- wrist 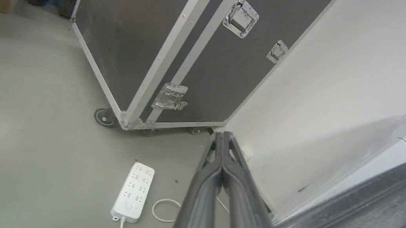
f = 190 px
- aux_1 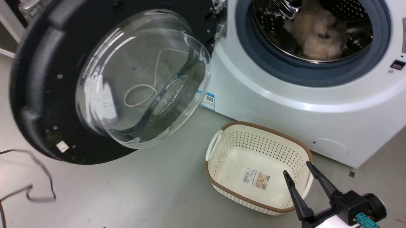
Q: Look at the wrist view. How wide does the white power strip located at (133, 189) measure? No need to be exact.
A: 98 mm
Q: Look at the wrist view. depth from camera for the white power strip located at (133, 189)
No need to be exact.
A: 735 mm
